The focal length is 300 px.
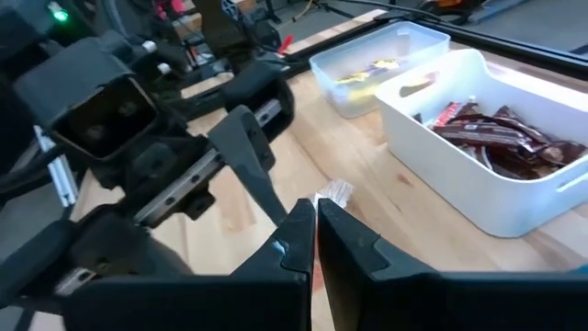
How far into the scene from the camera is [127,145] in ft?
0.54

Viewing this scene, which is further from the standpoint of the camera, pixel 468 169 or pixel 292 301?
pixel 468 169

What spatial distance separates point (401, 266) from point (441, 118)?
33.9cm

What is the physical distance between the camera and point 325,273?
9.2cm

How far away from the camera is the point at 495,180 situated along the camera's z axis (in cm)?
21.6

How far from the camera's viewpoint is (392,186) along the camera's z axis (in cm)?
33.8

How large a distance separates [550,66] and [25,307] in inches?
23.27

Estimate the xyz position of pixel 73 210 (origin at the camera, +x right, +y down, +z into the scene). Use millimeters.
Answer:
(-357, 75, 482)

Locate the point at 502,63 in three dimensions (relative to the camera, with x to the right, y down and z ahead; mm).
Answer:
(320, -153, 452)

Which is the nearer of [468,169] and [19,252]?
[19,252]

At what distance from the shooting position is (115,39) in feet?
0.48

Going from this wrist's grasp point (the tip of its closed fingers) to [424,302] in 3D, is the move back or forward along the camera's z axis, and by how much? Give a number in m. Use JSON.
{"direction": "back", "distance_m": 0.068}

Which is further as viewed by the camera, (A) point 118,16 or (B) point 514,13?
(B) point 514,13

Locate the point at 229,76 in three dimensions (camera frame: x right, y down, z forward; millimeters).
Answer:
(-154, -210, 722)

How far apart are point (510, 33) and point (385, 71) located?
2472 millimetres

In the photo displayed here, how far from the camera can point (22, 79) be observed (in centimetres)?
13.7

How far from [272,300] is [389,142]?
0.35 metres

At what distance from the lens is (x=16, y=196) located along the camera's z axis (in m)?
0.57

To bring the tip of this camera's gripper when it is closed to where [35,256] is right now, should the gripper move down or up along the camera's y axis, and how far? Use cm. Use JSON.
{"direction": "down", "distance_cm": 2.6}

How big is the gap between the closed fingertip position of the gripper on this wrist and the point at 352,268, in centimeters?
4.1

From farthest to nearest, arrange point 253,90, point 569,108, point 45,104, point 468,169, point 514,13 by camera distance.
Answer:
point 514,13 → point 569,108 → point 468,169 → point 253,90 → point 45,104

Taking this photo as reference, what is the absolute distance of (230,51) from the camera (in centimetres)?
56.7

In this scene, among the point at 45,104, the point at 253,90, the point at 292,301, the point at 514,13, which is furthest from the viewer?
the point at 514,13

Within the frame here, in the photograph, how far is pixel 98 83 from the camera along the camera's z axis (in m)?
0.14

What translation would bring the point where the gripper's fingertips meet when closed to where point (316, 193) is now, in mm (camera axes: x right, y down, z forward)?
(17, 17, 246)

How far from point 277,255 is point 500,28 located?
297.6 cm

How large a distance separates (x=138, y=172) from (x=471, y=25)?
303.1 cm
